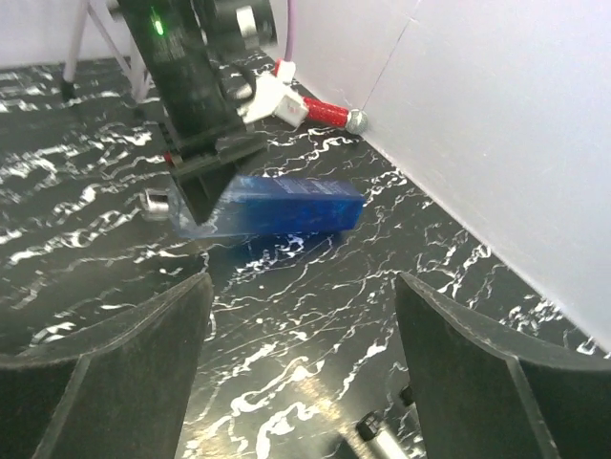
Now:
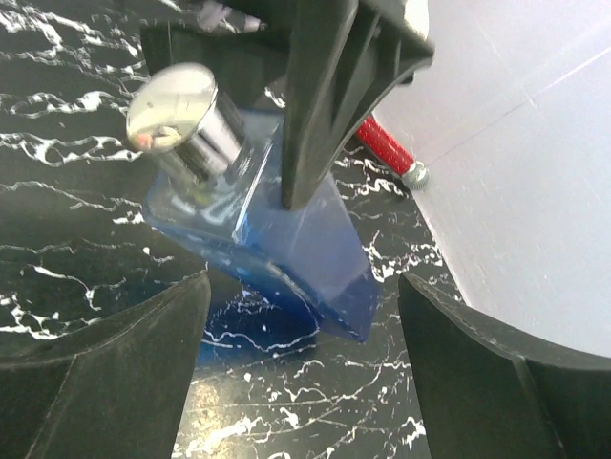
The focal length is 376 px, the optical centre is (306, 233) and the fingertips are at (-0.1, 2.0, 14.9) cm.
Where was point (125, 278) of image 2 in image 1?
[156, 292]
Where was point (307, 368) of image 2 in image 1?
[303, 301]
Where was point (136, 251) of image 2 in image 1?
[157, 273]
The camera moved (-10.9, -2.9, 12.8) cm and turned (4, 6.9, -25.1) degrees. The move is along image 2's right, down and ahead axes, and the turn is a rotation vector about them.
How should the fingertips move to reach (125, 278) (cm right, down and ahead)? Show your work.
Match in image 1: (156, 292)
Lens distortion: small
Without the rotation = (156, 292) rotated by (-4, -6.9, 25.1) degrees = (83, 238)
Disparity in x = 83 - 125 = -42 px
Pixels from centre = 83 - 306 = -223 px
Depth = (focal length * move right - pixels from centre * move ahead) / disparity = (376 * (-10.9) - (-223) * 12.8) / (-42) = (-4098.4 - (-2854.4)) / (-42) = -1244 / (-42) = 29.6 cm
Right of the camera = (x - centre x) * depth / focal length = (125 - 306) * 29.6 / 376 = -14.2 cm
Down from the camera = (y - centre y) * depth / focal length = (278 - 233) * 29.6 / 376 = 3.5 cm
From the fingertips = (right, down, depth) - fingertips = (-14.2, 3.5, 29.6) - (-0.1, 2.0, 14.9) = (-14.1, 1.5, 14.7) cm
Is that point where the fingertips would close? no
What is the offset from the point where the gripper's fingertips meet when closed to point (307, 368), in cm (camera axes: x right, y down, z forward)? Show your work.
Match in image 1: (303, 301)
Lens distortion: small
Without the rotation = (303, 301) rotated by (-4, -6.9, 25.1) degrees = (223, 311)
Disparity in x = 223 - 307 = -84 px
Pixels from centre = 223 - 306 = -83 px
Depth = (focal length * move right - pixels from centre * move ahead) / disparity = (376 * (-10.9) - (-83) * 12.8) / (-84) = (-4098.4 - (-1062.4)) / (-84) = -3036 / (-84) = 36.1 cm
Right of the camera = (x - centre x) * depth / focal length = (307 - 306) * 36.1 / 376 = 0.1 cm
Down from the camera = (y - centre y) * depth / focal length = (368 - 233) * 36.1 / 376 = 13.0 cm
From the fingertips = (right, down, depth) - fingertips = (0.1, 13.0, 36.1) - (-0.1, 2.0, 14.9) = (0.2, 11.0, 21.2) cm
Is that point where the fingertips would close? no
